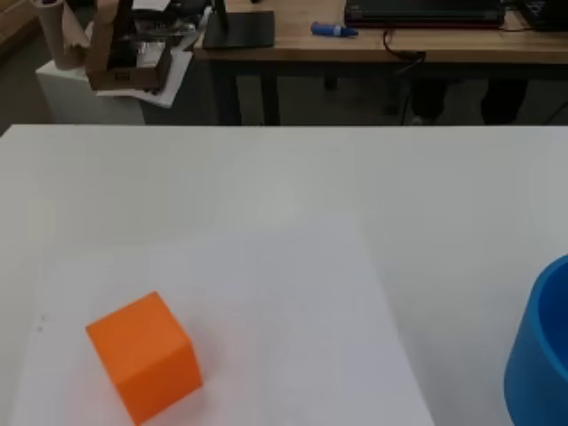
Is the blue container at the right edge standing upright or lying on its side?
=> Standing upright
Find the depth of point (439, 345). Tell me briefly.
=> Roughly 18.7 inches.
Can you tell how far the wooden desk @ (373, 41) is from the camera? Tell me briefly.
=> Close to 46.9 inches.
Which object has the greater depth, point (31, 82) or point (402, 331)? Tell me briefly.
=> Probably point (31, 82).
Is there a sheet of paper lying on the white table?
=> Yes, there is.
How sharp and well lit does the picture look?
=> The white table is brightly lit, but the picture is a little soft and the area under the far desk is dark.
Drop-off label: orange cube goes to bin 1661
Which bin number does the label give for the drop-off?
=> Bin 1661
